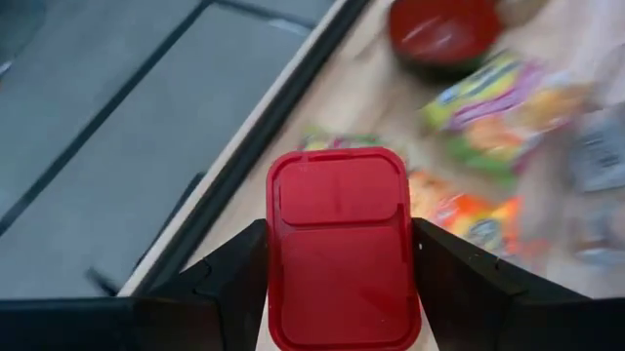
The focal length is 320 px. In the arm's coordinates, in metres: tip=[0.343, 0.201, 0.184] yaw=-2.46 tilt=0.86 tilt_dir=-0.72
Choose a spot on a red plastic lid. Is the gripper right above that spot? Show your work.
Red plastic lid: at (342, 249)
Spot straight below the gripper: (343, 233)
Error right in the image: about 0.000 m
Error up in the image: about -0.008 m
Image right, in the arm's axes = (cos(yaw), sin(yaw)) = (cos(-2.46), sin(-2.46)) = (-0.777, -0.630)
Image up, in the arm's axes = (-sin(yaw), cos(yaw)) = (0.630, -0.777)
Move = error right * image right + error up * image up = 0.000 * (-0.777, -0.630) + (-0.008) * (0.630, -0.777) = (-0.005, 0.006) m
Goal = tip + move = (0.343, 0.201) + (-0.005, 0.006) = (0.338, 0.207) m
Length of the move = sqrt((-0.005)^2 + 0.006^2) = 0.008 m
Lined up (within 0.02 m)? 0.008 < 0.02, so yes
